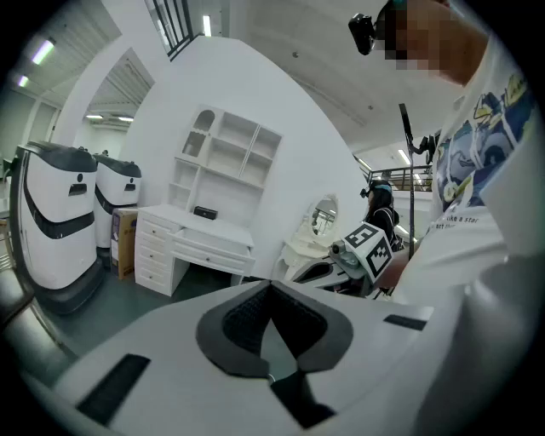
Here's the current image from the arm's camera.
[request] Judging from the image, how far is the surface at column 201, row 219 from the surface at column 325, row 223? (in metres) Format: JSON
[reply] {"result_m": 1.67}
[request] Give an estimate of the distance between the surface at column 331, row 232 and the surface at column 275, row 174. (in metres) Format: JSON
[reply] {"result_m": 1.21}
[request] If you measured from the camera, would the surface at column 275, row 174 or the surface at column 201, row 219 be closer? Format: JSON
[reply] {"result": "surface at column 201, row 219"}
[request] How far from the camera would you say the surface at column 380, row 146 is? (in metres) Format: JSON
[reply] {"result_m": 3.44}
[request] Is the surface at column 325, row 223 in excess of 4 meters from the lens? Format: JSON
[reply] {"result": false}
